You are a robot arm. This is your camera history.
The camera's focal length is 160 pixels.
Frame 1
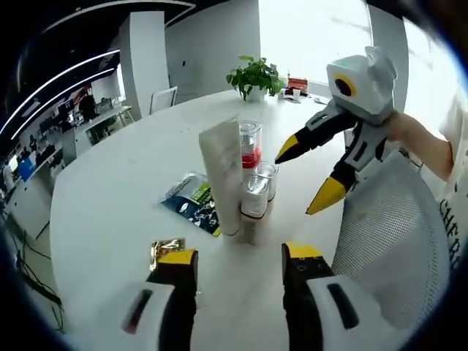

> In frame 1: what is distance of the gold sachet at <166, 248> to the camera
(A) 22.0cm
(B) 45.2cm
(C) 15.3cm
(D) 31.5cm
A
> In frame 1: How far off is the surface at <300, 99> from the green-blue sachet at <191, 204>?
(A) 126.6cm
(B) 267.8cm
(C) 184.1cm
A
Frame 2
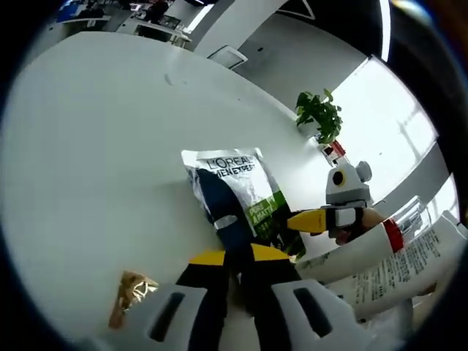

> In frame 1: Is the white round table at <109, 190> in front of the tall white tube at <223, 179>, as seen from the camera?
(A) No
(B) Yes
A
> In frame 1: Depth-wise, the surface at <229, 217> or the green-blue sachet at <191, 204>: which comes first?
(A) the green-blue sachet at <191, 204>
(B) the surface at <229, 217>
B
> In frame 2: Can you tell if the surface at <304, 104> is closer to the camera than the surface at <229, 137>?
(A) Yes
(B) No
B
